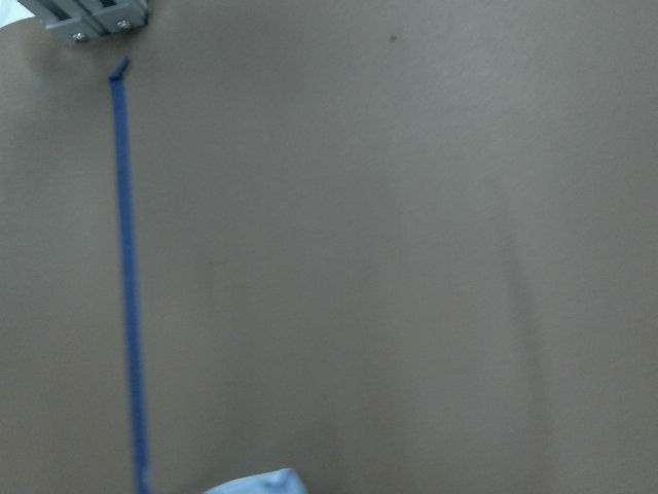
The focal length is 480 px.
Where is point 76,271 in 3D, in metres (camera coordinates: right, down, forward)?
(-0.164, 0.017, 0.307)

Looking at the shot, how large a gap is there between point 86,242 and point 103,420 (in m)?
0.112

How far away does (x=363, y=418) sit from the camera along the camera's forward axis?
263 millimetres

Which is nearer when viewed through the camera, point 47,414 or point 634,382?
point 634,382

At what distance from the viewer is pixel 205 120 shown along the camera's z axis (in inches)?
12.13

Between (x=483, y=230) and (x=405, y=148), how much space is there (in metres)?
0.066

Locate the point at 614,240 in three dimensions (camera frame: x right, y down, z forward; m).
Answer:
(0.152, -0.003, 0.253)

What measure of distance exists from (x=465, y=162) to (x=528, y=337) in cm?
10.4

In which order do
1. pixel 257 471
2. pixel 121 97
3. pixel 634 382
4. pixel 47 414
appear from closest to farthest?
pixel 634 382
pixel 257 471
pixel 47 414
pixel 121 97

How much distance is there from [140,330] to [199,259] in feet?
0.187

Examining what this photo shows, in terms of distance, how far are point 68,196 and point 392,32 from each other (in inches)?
9.29

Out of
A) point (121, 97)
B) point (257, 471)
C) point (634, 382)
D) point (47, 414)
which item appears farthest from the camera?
point (121, 97)

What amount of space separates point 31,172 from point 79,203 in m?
0.045

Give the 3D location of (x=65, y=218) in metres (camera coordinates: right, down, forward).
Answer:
(-0.175, -0.018, 0.314)

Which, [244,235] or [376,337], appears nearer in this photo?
[376,337]

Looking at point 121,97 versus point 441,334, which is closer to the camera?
point 441,334

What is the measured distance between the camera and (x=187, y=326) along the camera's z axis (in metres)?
0.290

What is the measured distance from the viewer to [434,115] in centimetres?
28.3

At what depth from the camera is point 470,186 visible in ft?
0.895

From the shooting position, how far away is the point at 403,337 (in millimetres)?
266

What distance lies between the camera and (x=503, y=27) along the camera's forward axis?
0.934ft

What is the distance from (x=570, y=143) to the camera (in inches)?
10.41

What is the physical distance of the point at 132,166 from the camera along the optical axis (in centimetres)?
31.2
